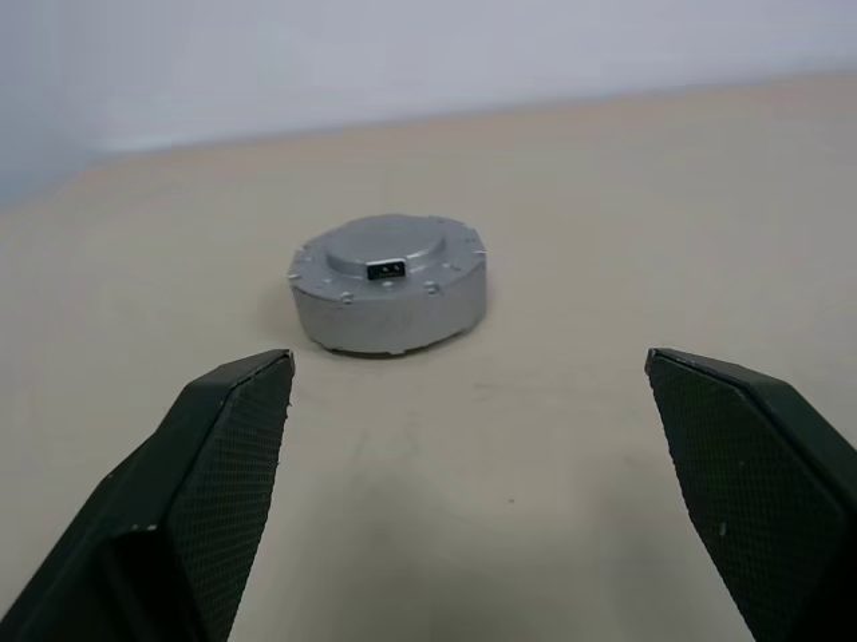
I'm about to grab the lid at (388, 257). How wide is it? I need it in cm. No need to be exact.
8 cm.
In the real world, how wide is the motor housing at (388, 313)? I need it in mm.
81 mm.
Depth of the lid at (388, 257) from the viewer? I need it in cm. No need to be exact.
21 cm.
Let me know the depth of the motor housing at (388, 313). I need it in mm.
206 mm.
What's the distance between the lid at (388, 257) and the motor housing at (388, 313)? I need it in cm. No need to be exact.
2 cm.
